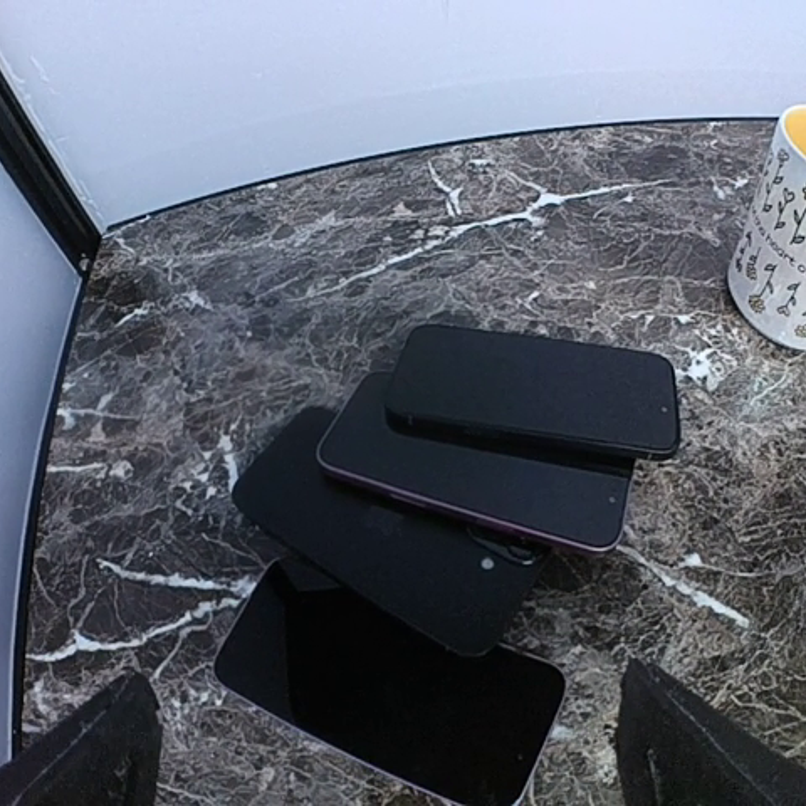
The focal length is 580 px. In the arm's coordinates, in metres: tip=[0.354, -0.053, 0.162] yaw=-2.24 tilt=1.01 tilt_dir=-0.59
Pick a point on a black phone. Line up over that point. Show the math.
Black phone: at (440, 721)
Going straight down, the gripper lands at: (433, 728)
Offset right in the picture ≈ 0.003 m
Offset up in the picture ≈ 0.003 m
Picture right, in the arm's axes = (cos(yaw), sin(yaw)) = (cos(-2.24), sin(-2.24)) = (-0.620, -0.784)
Picture up, in the arm's axes = (-sin(yaw), cos(yaw)) = (0.784, -0.620)
Move = offset right * picture right + offset up * picture up = 0.003 * (-0.620, -0.784) + 0.003 * (0.784, -0.620) = (0.000, -0.004) m
Target = tip + move = (0.354, -0.053) + (0.000, -0.004) = (0.354, -0.057) m
Distance to move = sqrt(0.000^2 + (-0.004)^2) = 0.004 m
Lined up before moving (within 0.02 m)? 0.004 < 0.02, so yes
